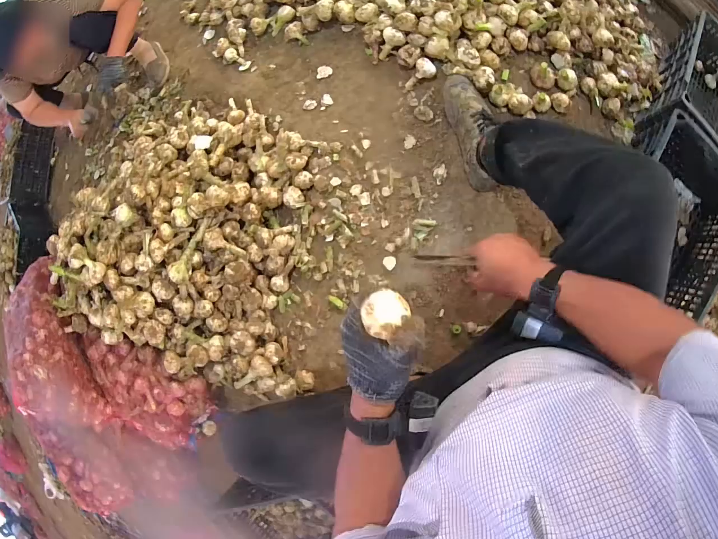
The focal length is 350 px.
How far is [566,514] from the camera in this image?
15.5cm

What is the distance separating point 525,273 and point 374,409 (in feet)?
0.80

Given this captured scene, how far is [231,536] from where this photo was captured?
756 millimetres

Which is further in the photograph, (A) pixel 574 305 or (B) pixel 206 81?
(B) pixel 206 81

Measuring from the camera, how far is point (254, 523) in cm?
77.3

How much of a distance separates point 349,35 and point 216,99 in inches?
15.96

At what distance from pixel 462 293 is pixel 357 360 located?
1.514 feet

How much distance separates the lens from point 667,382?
0.22 metres

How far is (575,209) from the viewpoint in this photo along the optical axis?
38.9 cm

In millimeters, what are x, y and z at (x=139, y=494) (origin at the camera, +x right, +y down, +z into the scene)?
(-678, 680, 725)

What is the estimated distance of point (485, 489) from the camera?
0.23 meters

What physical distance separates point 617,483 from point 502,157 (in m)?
0.56

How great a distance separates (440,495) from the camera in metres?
0.25

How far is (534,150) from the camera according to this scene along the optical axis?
495 mm

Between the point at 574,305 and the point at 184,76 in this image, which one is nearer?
the point at 574,305

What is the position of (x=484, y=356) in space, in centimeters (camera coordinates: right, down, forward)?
(16.9, 11.9, 43.9)

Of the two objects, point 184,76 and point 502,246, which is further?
point 184,76

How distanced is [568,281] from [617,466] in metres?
0.24

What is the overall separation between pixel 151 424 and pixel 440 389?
0.70m

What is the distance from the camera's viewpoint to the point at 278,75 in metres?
0.79

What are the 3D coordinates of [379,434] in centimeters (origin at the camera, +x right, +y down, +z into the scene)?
(1.9, 17.8, 34.3)

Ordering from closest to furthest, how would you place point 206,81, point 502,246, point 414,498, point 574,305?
1. point 414,498
2. point 574,305
3. point 502,246
4. point 206,81

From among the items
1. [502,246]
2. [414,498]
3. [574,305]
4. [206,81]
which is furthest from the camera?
[206,81]
